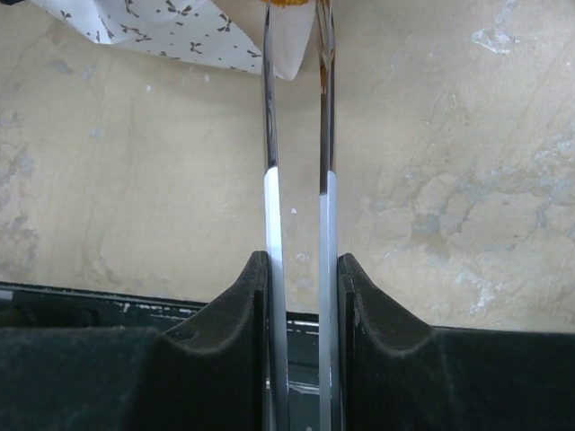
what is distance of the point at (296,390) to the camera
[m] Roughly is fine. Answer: Roughly 0.36 m.
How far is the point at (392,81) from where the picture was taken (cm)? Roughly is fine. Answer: Roughly 34 cm.
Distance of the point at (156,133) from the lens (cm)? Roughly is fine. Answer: Roughly 42 cm.
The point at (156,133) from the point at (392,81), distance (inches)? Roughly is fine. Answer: Roughly 10 in.
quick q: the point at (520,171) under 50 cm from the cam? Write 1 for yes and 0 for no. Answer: 1
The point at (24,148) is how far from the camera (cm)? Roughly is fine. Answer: Roughly 49 cm.
